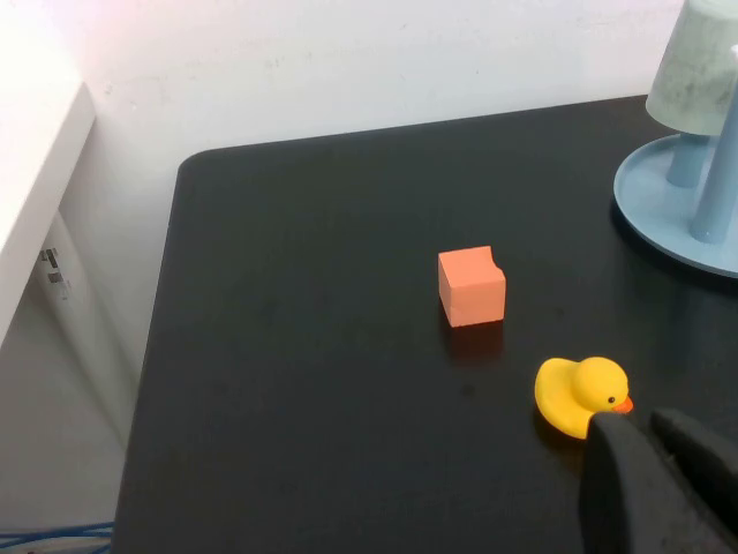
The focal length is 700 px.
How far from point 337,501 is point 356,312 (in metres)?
0.159

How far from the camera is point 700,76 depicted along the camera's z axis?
52.9 cm

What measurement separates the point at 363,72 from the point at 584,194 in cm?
24.5

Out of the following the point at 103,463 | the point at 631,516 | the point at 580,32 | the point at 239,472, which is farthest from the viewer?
the point at 103,463

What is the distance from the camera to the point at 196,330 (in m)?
0.515

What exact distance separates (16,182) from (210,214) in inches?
6.37

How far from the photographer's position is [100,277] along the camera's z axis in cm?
82.1

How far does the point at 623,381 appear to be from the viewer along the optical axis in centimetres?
41.5

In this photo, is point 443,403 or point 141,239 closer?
point 443,403

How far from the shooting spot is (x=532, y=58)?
704 mm

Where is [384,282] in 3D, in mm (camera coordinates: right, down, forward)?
(10, -1, 545)

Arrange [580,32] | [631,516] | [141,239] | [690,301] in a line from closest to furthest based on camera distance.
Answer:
1. [631,516]
2. [690,301]
3. [580,32]
4. [141,239]

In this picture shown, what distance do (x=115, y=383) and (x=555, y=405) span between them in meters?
0.641

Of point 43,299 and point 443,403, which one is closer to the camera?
point 443,403

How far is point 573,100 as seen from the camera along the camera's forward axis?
0.742m

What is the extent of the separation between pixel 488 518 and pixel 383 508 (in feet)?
0.189

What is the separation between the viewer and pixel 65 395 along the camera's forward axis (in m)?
0.921

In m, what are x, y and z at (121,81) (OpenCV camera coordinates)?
(-0.237, -0.192, 0.671)

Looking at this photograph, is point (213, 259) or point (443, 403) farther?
point (213, 259)

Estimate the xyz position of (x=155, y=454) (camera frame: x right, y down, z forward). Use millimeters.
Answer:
(-132, 104, 431)

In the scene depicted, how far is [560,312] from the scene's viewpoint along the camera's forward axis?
508 mm

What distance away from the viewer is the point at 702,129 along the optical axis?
56.1cm

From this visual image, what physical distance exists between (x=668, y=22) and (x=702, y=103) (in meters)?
0.196
